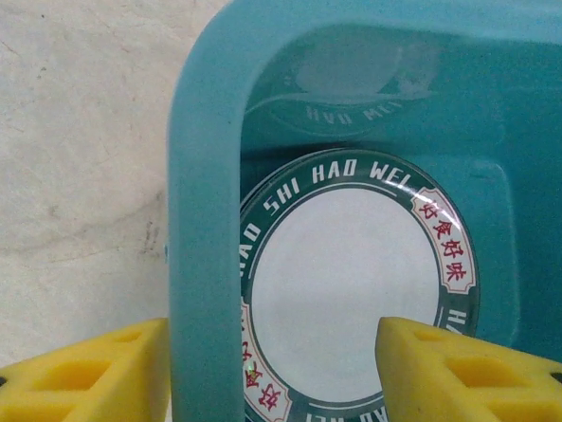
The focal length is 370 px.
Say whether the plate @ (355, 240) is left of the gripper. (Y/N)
N
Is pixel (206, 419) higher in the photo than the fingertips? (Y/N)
N
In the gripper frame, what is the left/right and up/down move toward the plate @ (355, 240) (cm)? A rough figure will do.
5 cm to the right and 6 cm down
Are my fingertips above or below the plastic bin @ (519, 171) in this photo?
below
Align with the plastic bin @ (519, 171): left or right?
right
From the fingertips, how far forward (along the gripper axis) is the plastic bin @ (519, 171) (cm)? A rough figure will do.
~22 cm
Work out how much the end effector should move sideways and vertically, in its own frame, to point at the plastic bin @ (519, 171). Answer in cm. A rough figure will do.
21 cm to the right and 4 cm down
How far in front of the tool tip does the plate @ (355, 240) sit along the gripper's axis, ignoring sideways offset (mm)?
~134 mm
